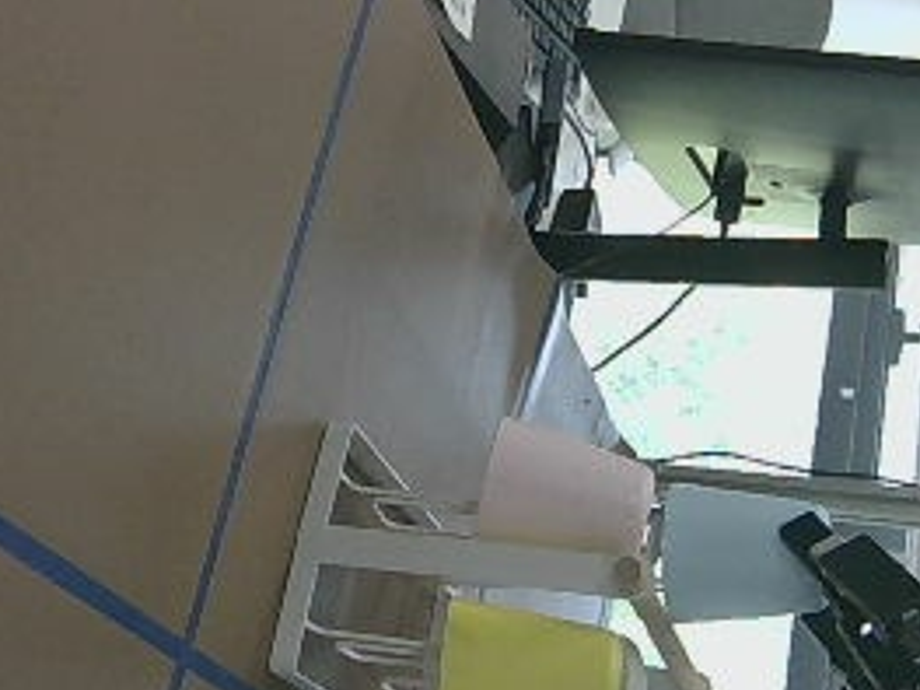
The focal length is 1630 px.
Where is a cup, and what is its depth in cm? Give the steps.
Pixel: (557, 492)
Edge pixels: (486, 476), (652, 504)
Size in pixels = sqrt((652 - 486)**2 + (504 - 476)**2) = 168 px
Actual size ~ 8.4 cm
Depth = focal length * actual size / size in pixels = 1630 * 8.4 / 168 = 81.5 cm
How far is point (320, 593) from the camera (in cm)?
84.0
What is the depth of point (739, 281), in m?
1.31
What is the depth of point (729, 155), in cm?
126.2
